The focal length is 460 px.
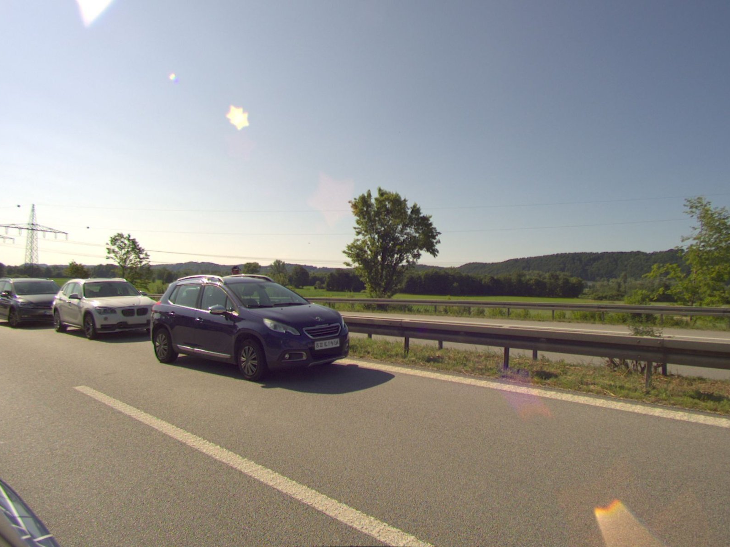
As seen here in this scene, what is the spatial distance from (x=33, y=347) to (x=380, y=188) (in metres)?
25.0

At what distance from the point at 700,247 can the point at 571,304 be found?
21.2ft

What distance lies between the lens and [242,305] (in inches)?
279

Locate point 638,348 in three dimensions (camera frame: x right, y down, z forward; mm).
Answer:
(3414, 915, 5674)

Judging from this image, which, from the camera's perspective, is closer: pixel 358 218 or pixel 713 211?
pixel 713 211

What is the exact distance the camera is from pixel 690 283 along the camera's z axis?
19243 mm

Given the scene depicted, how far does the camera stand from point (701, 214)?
2026 centimetres

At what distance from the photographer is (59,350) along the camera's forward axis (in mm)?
10187

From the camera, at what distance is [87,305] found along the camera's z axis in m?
11.8

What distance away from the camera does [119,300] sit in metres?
12.3

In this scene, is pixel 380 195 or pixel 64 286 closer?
pixel 64 286

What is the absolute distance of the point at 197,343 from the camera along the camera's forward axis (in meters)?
7.38

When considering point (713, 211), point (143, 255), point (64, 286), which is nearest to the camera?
point (64, 286)

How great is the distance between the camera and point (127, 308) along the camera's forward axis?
11.8 m

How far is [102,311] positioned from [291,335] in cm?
763

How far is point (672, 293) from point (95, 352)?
2277 cm

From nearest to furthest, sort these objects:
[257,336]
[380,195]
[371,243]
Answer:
[257,336] < [371,243] < [380,195]

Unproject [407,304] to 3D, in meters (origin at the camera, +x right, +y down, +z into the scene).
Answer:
(2.29, 1.63, 24.62)

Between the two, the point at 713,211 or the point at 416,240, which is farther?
the point at 416,240

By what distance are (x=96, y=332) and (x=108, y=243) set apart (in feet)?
203

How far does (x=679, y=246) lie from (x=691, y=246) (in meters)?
0.51

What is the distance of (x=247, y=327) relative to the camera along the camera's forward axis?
6.60m

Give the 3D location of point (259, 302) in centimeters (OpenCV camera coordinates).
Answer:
(-199, 53, 858)
